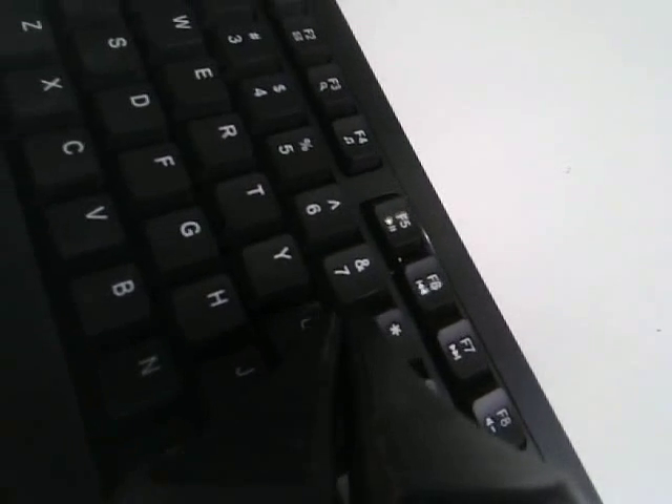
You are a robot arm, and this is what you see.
to point at the keyboard located at (217, 189) how must the gripper move in left right and up down
Tell me briefly.

Jog 3.2 cm to the left and 3.7 cm up.

